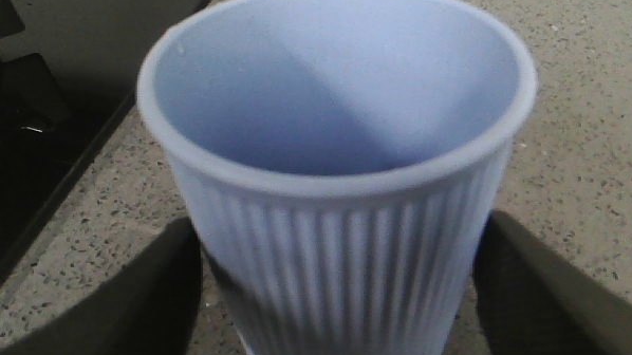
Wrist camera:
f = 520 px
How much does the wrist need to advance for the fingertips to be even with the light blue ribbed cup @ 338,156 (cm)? 6.3cm
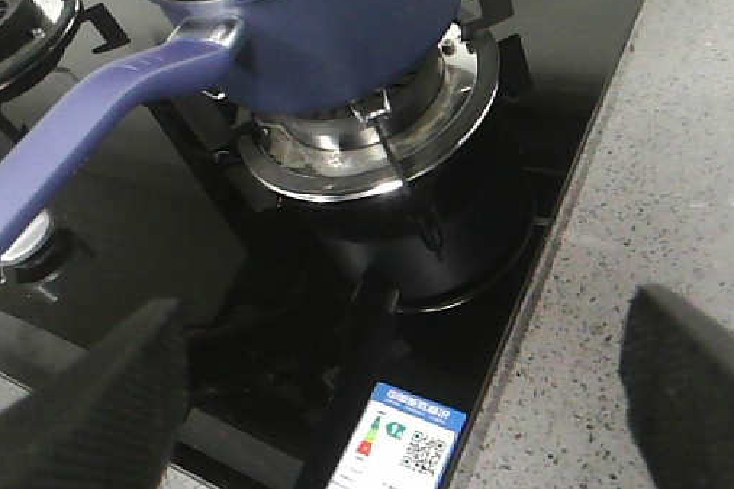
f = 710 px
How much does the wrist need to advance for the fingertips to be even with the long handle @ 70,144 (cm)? 13.4cm
